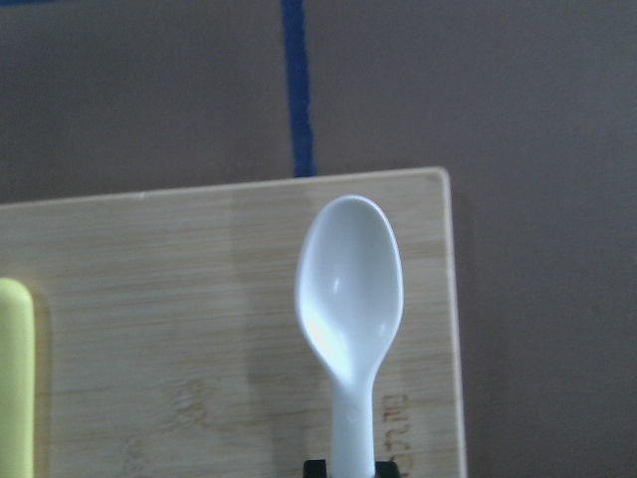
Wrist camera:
the surface at (305, 234) distance from lens = 179 millimeters
the surface at (457, 239) distance from lens = 195 millimeters
the surface at (67, 98) distance from lens = 196 millimeters
the surface at (483, 87) distance from lens = 197 millimeters
the surface at (416, 443) distance from lens = 177 millimeters
the surface at (556, 456) distance from lens = 194 millimeters
distance from camera to the surface at (428, 269) = 179 millimeters
